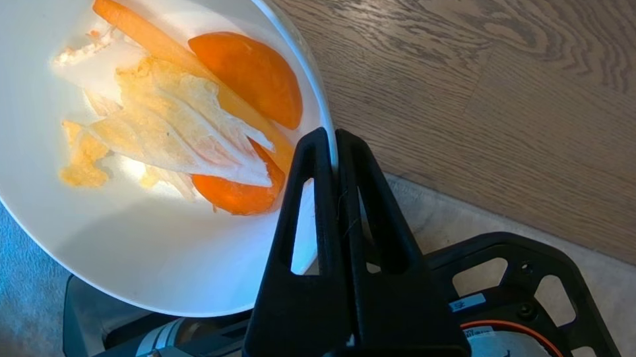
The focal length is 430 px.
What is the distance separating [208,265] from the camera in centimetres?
15.8

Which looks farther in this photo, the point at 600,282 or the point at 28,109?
the point at 600,282

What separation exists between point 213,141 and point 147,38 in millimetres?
41

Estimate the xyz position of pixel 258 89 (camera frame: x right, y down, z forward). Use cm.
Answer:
(-2.0, -3.0, 14.1)

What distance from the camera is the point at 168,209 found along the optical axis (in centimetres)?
17.0

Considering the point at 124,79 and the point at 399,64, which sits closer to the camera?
the point at 124,79

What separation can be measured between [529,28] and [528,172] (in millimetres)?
247

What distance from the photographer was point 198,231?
16.8 cm

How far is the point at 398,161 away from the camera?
76.5 cm

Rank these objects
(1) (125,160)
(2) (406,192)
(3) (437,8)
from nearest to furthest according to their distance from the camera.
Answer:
(1) (125,160) < (3) (437,8) < (2) (406,192)

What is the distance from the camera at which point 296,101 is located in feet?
0.464

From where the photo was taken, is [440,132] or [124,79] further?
[440,132]

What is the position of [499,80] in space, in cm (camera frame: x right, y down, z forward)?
(30.3, -16.6, 71.3)

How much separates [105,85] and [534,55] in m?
0.719

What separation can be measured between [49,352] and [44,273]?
20.4cm

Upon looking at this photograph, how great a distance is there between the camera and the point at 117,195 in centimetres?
16.4

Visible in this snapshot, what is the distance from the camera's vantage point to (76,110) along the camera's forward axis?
5.98 inches

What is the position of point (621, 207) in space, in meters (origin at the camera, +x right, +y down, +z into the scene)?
(0.540, 0.050, 0.778)

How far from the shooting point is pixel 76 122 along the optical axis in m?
0.153

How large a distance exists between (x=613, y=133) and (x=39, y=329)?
1195mm

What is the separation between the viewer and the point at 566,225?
793 mm

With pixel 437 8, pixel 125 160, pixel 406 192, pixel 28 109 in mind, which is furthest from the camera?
pixel 406 192

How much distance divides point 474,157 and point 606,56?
26.1 centimetres
